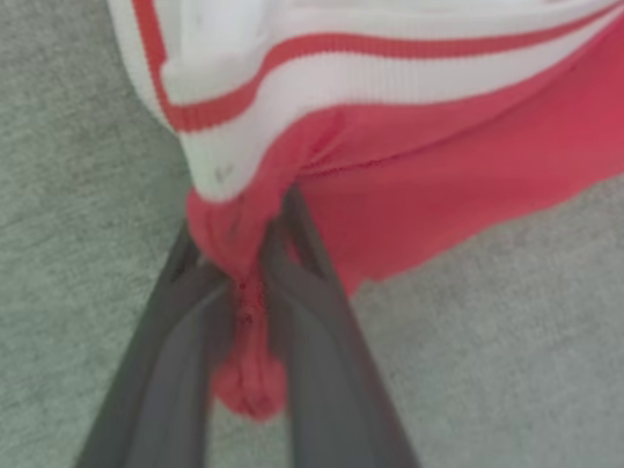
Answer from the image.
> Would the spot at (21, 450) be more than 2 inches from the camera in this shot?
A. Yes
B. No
A. Yes
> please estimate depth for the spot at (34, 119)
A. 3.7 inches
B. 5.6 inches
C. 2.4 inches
A. 3.7 inches
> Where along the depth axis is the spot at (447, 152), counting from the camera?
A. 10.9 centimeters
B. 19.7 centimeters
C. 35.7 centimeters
A. 10.9 centimeters
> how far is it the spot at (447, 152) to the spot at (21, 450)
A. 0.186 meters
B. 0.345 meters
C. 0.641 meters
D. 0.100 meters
D. 0.100 meters
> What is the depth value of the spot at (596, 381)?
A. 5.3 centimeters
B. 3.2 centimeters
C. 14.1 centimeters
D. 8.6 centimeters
C. 14.1 centimeters
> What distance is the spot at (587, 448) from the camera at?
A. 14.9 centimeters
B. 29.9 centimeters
A. 14.9 centimeters
